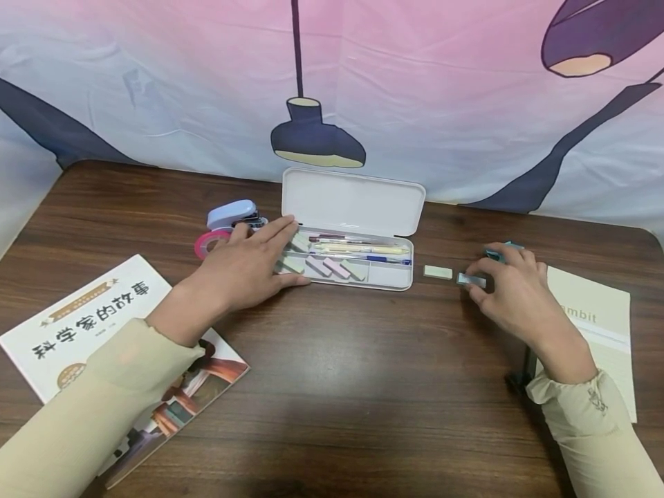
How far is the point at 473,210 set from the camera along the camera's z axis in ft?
1.771

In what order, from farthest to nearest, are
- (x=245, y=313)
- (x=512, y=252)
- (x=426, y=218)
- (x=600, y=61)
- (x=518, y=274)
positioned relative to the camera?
(x=426, y=218)
(x=245, y=313)
(x=512, y=252)
(x=518, y=274)
(x=600, y=61)

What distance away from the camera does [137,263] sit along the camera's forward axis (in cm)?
46.0

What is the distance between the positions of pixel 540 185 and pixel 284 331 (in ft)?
1.344

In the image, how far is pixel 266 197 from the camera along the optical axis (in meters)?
0.542

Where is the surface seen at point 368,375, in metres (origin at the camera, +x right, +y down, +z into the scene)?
(0.046, 0.177, 0.409)

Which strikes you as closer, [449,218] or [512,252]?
[512,252]

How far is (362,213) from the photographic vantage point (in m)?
0.484

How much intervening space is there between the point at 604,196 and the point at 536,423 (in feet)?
1.168

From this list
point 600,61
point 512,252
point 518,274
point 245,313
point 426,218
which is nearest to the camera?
point 600,61

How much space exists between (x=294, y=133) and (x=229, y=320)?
0.892 ft

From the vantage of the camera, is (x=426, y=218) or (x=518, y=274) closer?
(x=518, y=274)

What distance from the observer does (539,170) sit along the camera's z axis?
1.286 feet

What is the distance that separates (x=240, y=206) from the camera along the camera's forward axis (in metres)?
0.464

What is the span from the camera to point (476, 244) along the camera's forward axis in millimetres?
510

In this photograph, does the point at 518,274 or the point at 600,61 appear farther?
the point at 518,274

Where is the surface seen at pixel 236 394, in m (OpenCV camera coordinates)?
(-0.110, 0.190, 0.399)

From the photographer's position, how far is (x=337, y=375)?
1.338ft

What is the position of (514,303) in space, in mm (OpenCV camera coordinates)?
(209, 69, 351)

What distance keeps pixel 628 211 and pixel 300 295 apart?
0.531m

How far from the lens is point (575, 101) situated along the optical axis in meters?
0.276

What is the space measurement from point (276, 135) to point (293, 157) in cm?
5.8

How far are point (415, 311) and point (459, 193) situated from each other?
0.205 m
